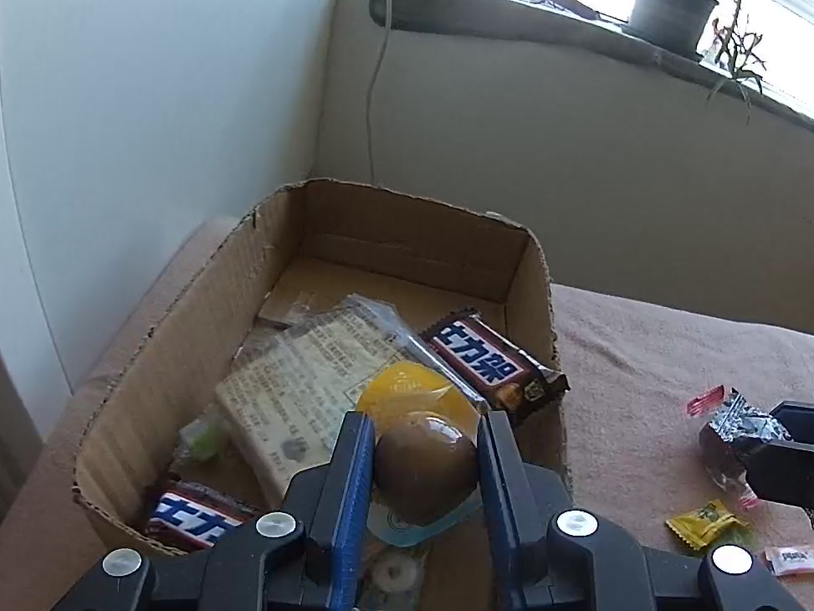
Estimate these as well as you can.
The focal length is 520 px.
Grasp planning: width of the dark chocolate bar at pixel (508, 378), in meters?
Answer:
0.026 meters
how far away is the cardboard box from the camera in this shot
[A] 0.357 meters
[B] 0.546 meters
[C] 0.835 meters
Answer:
[A]
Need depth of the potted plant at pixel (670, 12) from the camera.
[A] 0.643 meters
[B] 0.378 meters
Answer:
[A]
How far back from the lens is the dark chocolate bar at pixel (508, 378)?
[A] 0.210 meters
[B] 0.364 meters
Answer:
[A]
